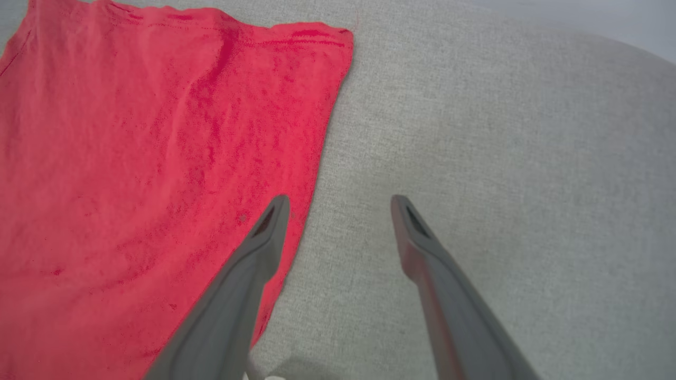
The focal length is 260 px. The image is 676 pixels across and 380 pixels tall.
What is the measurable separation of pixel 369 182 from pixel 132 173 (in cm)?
19.6

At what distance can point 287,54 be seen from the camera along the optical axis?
0.720ft

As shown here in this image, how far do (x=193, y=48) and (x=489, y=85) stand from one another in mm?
256

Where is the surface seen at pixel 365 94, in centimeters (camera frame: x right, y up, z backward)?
(2.3, 7.7, -21.3)

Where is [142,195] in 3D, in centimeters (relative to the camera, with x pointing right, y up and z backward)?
(-16.0, -0.7, -20.8)

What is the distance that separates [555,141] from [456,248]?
0.402ft

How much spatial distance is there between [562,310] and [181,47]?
383 mm

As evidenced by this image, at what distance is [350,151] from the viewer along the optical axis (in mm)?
206

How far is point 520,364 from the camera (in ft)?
0.17

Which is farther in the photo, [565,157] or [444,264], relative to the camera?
[565,157]

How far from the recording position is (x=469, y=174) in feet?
0.67

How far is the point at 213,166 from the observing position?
20.8 centimetres

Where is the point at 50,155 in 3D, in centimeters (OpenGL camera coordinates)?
(-25.4, 2.8, -21.5)

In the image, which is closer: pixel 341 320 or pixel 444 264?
pixel 444 264

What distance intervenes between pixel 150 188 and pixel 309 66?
0.543ft

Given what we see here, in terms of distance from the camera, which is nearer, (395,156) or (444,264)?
(444,264)

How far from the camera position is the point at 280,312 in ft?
0.64

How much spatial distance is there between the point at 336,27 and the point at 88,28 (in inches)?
9.33

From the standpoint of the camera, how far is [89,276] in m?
0.20

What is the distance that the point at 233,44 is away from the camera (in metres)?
0.22

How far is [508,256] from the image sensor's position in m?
0.20
